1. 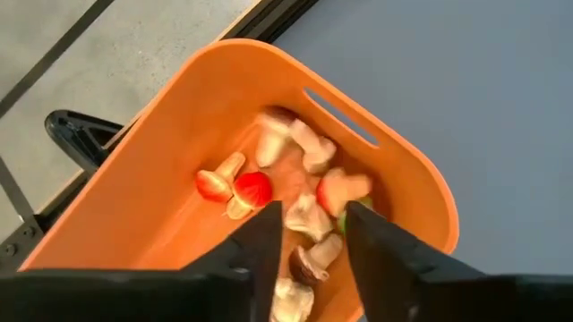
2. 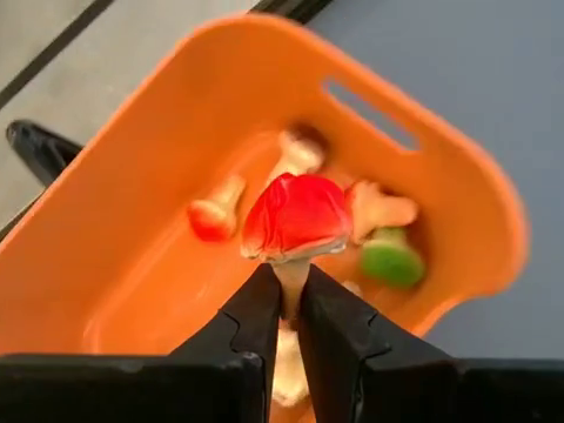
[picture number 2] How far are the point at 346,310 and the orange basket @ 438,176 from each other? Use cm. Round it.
9cm
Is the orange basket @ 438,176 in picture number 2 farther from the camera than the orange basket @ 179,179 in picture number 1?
no
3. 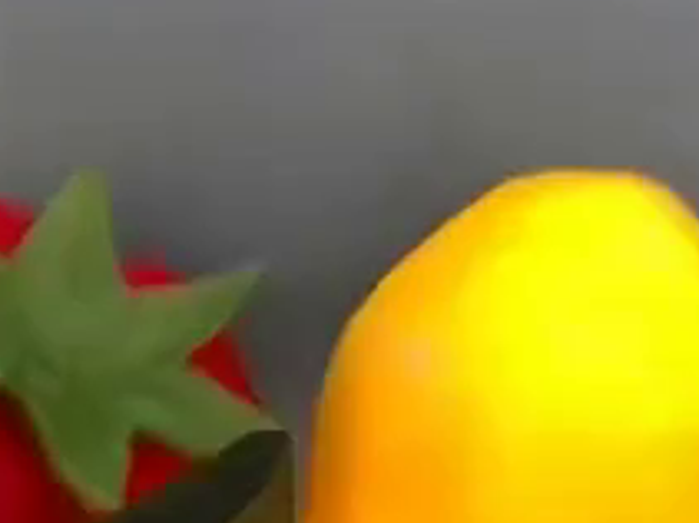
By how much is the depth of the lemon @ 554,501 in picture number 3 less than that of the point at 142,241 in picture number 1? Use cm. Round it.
10cm
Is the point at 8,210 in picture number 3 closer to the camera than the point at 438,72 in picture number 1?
yes
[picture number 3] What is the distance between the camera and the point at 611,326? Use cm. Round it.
11cm
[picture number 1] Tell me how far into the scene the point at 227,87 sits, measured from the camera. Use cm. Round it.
16cm
